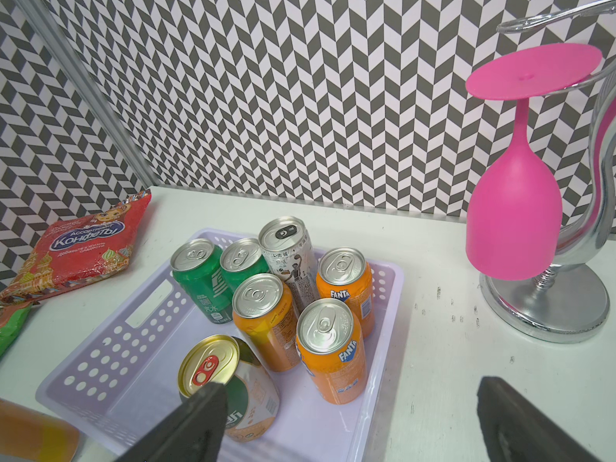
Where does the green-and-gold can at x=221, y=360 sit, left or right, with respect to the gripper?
left

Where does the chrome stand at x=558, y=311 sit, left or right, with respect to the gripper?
right

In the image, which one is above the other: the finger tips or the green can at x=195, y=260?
the green can at x=195, y=260

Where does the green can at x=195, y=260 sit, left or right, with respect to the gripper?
left

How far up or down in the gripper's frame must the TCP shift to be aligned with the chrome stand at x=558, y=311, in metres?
0.133 m down

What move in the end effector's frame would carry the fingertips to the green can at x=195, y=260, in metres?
0.180 m left, 0.081 m down, 0.218 m forward

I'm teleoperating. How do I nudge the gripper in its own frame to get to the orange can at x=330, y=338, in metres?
0.007 m left, 0.091 m down, 0.111 m forward

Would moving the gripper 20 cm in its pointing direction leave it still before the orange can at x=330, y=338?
no

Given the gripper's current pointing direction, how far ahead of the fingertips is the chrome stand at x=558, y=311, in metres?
about 0.194 m

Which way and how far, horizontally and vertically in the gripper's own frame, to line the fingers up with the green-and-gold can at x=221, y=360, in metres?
0.106 m left, 0.109 m down

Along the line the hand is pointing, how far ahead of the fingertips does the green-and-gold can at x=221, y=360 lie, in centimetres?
about 10.1 cm

